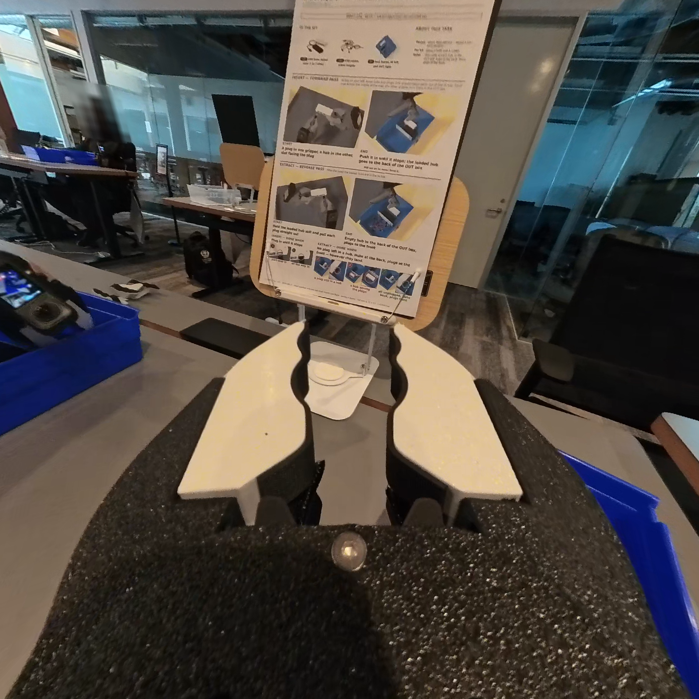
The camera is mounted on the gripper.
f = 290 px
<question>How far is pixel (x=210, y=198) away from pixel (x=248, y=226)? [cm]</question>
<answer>42.1 centimetres.</answer>
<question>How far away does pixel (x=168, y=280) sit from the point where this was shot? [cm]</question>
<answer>270.1 centimetres.</answer>
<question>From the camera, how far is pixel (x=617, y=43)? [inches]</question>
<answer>99.9 inches.</answer>
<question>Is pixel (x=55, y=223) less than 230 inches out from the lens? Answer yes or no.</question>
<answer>Yes.</answer>
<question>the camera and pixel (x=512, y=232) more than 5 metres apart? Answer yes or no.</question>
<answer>No.</answer>
